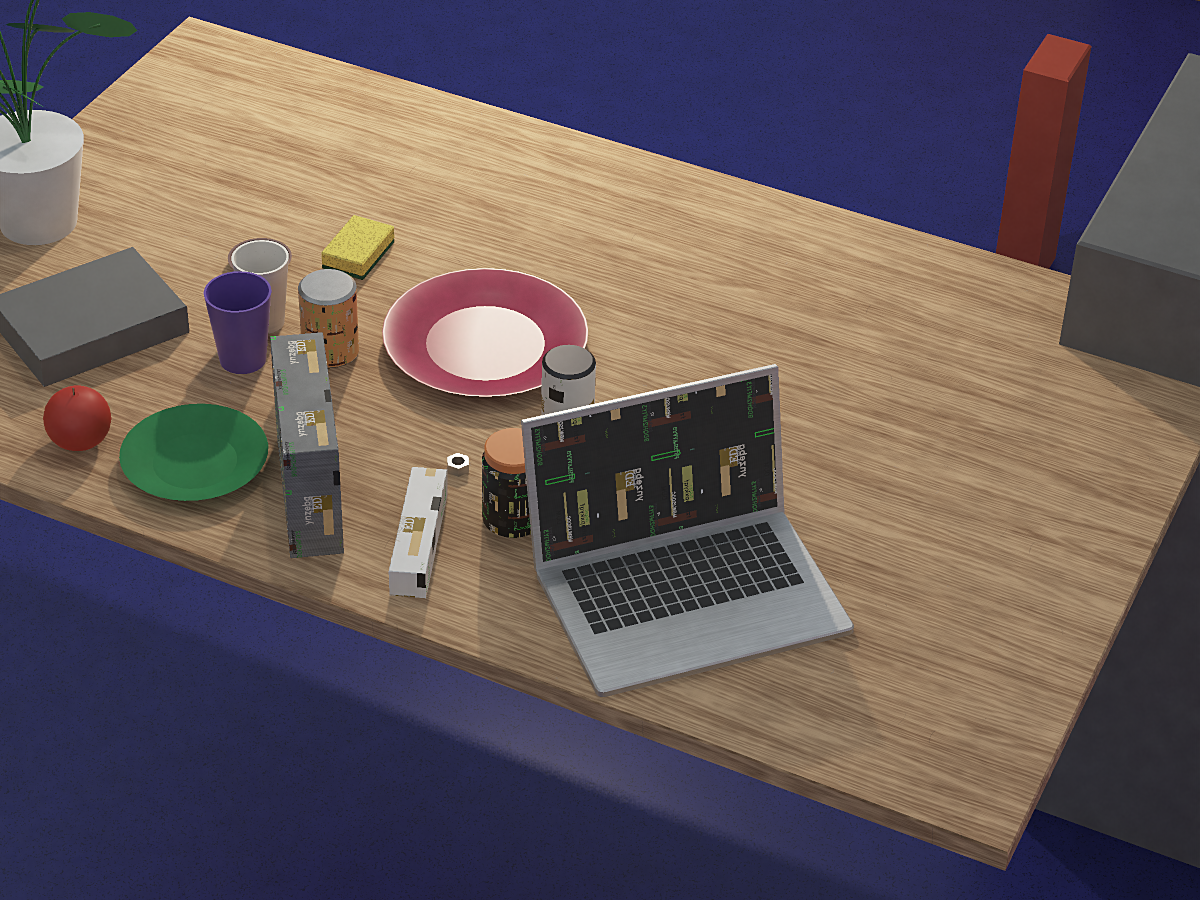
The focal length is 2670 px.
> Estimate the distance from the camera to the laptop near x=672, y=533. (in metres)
I'd estimate 3.19 m.
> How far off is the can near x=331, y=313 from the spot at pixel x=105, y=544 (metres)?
Approximately 1.23 m.
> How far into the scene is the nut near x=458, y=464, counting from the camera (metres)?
The depth is 3.30 m.
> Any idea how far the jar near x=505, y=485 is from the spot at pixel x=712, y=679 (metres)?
Looks like 0.34 m.
